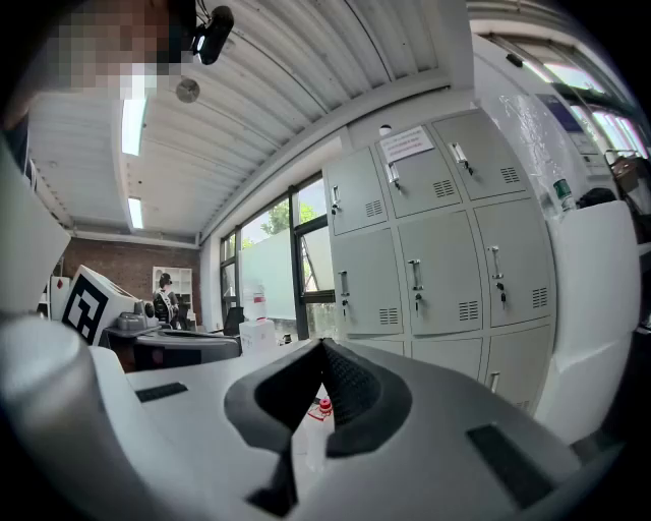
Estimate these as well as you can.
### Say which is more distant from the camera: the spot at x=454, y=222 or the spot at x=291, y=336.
The spot at x=291, y=336.

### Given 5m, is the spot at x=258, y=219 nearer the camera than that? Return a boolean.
True

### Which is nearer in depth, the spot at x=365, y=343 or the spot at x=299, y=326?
The spot at x=365, y=343.

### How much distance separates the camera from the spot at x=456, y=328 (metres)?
Around 0.41m.

